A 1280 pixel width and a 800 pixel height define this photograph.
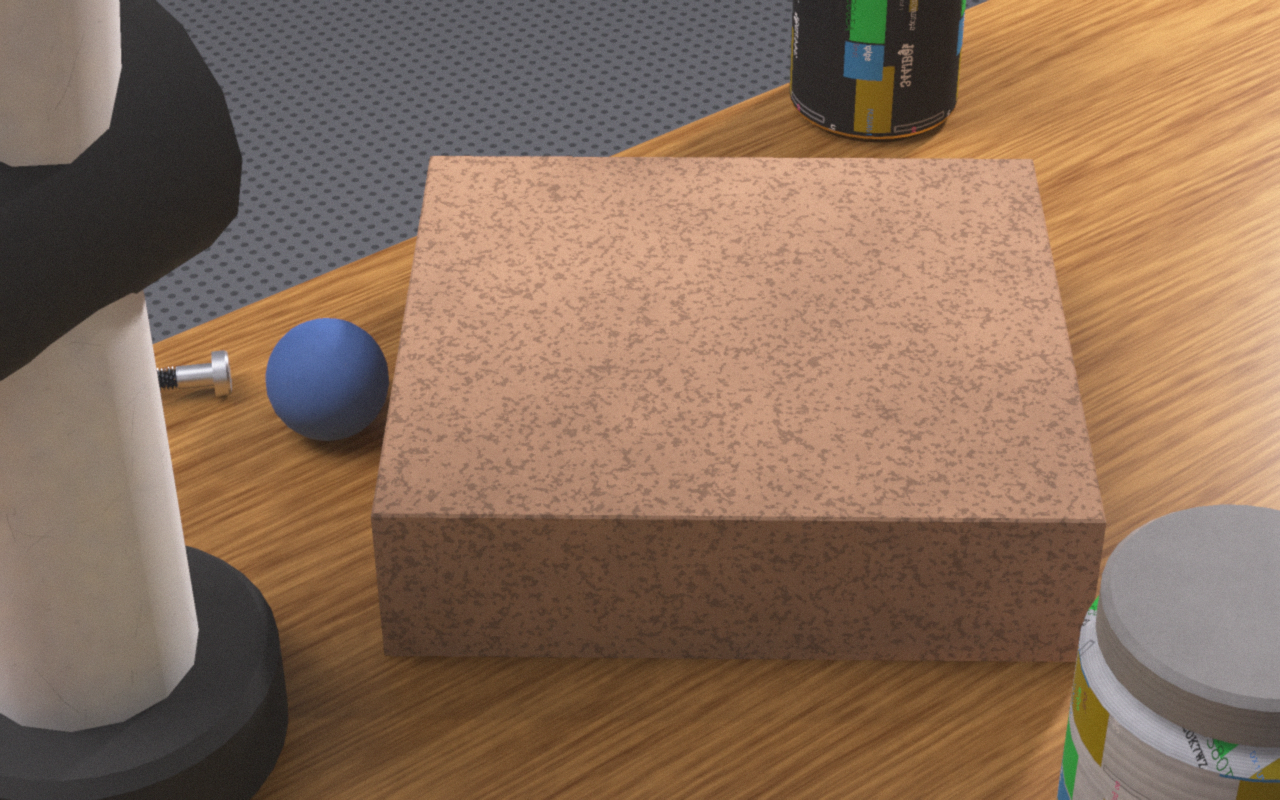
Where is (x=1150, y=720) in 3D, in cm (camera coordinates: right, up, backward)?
(11.5, -7.2, -54.5)

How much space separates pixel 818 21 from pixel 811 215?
0.142 m

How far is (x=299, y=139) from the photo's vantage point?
2.514 meters

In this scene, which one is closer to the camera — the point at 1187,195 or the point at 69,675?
the point at 69,675

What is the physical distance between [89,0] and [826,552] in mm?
269

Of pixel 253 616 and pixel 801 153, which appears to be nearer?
pixel 253 616

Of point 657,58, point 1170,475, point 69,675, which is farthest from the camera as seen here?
point 657,58

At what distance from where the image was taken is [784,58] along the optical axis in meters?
2.639

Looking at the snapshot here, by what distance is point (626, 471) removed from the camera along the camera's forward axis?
0.692 meters

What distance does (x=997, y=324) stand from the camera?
0.747m

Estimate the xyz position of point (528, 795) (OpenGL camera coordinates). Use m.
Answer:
(-0.031, -0.109, -0.668)

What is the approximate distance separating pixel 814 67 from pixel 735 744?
0.331 meters

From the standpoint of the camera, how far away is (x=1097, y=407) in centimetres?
80.3

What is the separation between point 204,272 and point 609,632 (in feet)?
5.519

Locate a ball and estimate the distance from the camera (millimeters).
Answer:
(327,379), 765 millimeters

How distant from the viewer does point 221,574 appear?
0.688 metres

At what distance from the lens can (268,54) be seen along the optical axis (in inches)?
104.47

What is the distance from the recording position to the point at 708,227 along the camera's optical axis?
790 mm
